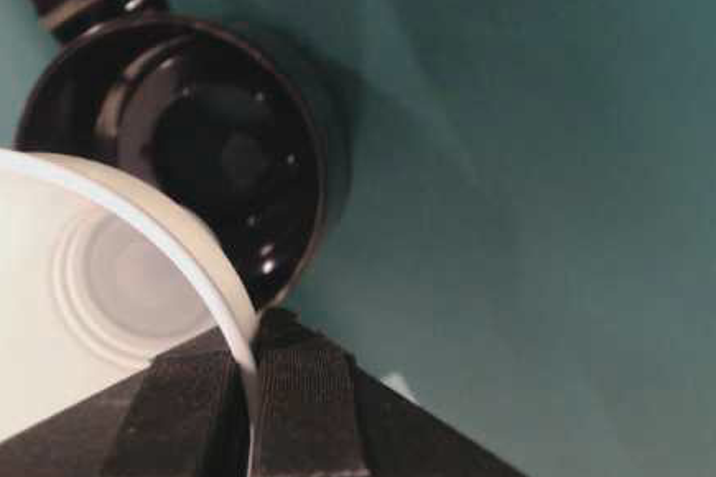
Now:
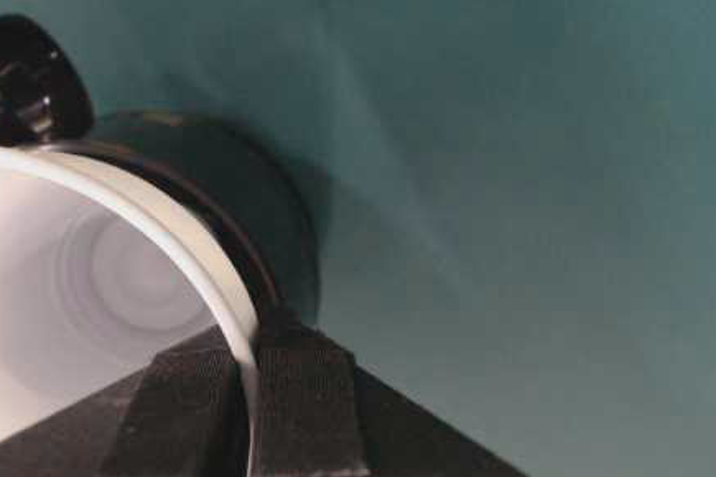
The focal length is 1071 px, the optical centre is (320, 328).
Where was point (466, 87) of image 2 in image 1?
[473, 4]
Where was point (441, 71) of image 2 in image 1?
out of view
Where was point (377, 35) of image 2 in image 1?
out of view
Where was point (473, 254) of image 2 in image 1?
[475, 145]
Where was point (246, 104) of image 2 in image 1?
[293, 15]
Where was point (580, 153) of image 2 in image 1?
[564, 61]
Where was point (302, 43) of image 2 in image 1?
out of view
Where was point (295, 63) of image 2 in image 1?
out of view
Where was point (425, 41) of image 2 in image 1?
out of view
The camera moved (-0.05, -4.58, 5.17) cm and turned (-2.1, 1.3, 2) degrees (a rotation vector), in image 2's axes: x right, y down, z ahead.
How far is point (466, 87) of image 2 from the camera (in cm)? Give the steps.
Same point in image 1: (473, 4)
Lens distortion: small
Without the rotation = (473, 4) rotated by (2.1, -1.3, -2) degrees = (438, -43)
Disparity in y = -43 - 87 = -130 px
Pixels from centre = -43 - 328 = -371 px
Depth = (focal length * move down - pixels from centre * move ahead) / disparity = (1071 * (-4.58) - (-371) * 5.17) / (-130) = (-4905.18 - (-1918.07)) / (-130) = -2987.11 / (-130) = 23.0 cm
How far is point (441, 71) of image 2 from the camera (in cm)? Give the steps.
Same point in image 1: out of view, so can't triangulate
Estimated depth ≈ 23.1 cm
